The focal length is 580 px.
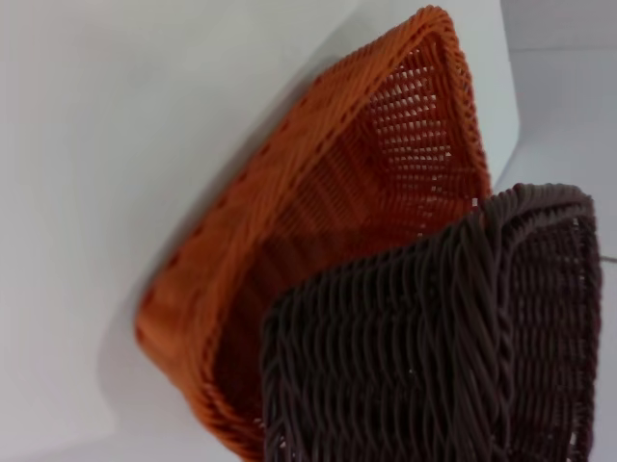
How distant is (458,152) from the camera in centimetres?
44.7

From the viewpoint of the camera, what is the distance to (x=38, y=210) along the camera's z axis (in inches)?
10.96

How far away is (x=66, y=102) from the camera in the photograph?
28.1 cm

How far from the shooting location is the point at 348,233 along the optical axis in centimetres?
47.6

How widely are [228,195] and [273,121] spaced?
79 millimetres

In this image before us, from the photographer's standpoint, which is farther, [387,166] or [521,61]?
[521,61]

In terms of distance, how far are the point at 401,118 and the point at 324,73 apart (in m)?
0.08

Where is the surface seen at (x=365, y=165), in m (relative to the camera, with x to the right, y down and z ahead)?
(0.041, -0.055, 0.476)

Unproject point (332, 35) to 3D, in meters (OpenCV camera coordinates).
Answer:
(0.013, -0.145, 0.431)

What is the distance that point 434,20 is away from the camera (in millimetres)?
366

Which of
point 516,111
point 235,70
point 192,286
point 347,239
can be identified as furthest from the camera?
point 516,111

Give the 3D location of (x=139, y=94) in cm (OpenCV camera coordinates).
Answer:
(-9.3, -7.3, 31.2)

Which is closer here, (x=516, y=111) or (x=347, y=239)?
(x=347, y=239)

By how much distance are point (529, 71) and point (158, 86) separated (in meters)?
0.75

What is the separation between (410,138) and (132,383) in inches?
10.57

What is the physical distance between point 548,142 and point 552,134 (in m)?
0.02

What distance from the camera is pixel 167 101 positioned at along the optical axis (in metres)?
0.33

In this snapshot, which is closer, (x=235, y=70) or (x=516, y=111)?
(x=235, y=70)

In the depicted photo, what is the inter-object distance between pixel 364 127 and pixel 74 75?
23.7 cm

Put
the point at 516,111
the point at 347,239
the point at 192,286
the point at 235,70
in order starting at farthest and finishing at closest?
the point at 516,111
the point at 347,239
the point at 235,70
the point at 192,286

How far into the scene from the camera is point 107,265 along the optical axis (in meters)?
0.31

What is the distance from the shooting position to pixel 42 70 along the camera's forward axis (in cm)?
27.0

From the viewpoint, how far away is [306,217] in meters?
0.43
